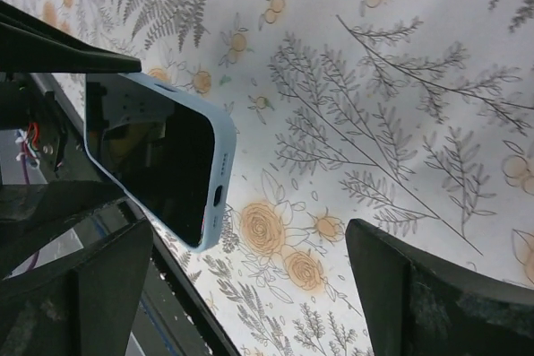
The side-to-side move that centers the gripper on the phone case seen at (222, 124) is 0.01 m left.
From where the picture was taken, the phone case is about 0.15 m away.
